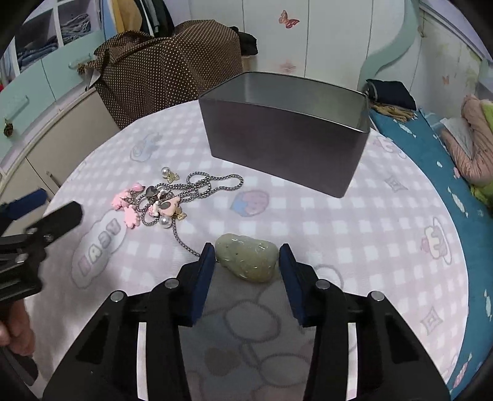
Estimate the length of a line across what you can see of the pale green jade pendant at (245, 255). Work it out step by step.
Actual span ≈ 2.8 cm
Opposite edges: (241, 278), (250, 237)
Span in the image = √((250 - 241)² + (278 - 237)²) = 42 px
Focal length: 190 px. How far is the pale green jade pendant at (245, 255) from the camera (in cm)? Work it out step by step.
Distance from the camera = focal length × actual span / span in the image = 190 × 2.8 / 42 = 12.7 cm
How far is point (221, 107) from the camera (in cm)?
14.3
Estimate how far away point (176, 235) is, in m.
0.144
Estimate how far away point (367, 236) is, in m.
0.128
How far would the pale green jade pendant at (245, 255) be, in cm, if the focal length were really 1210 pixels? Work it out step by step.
Distance from the camera = focal length × actual span / span in the image = 1210 × 2.8 / 42 = 80.7 cm
